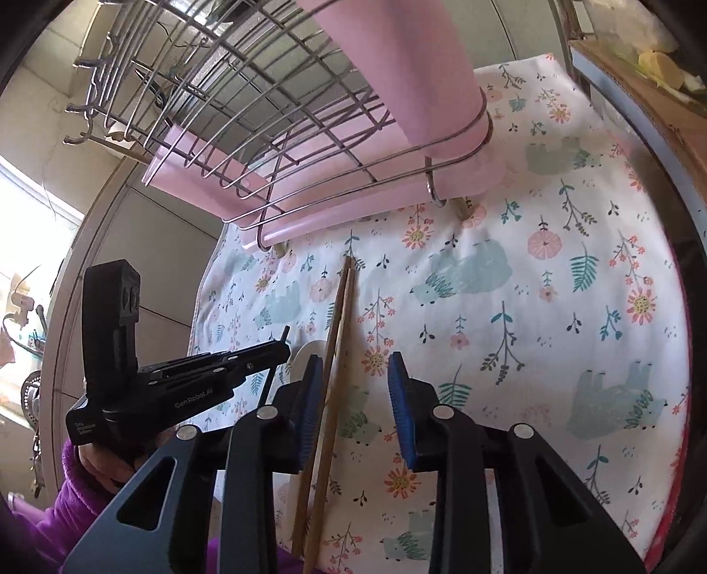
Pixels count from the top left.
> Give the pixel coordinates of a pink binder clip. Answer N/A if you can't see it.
N/A
> Less than 2.2 in between the lens and the floral-clothed tabletop near (x=553, y=309)? (yes/no)
Answer N/A if you can't see it.
no
> Locate any paired brown wooden chopsticks with one point. Answer N/A if you can't see it.
(x=336, y=336)
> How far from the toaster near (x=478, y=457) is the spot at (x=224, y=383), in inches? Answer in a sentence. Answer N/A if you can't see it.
N/A
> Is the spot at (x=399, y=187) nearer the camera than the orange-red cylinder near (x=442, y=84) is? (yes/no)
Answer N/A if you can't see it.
N/A
